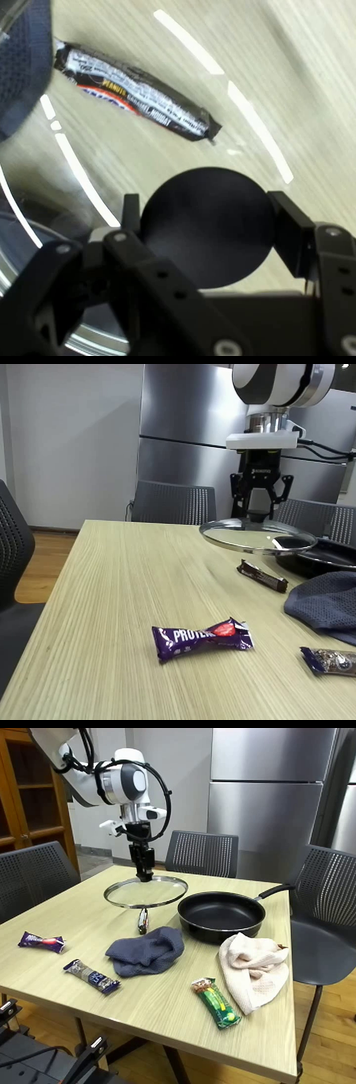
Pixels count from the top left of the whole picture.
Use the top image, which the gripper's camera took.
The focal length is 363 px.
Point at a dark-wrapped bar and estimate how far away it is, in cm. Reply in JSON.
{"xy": [139, 93], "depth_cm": 26.7}
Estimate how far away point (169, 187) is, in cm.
14.8
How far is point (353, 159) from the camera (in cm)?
30.5
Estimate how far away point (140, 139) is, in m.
0.309
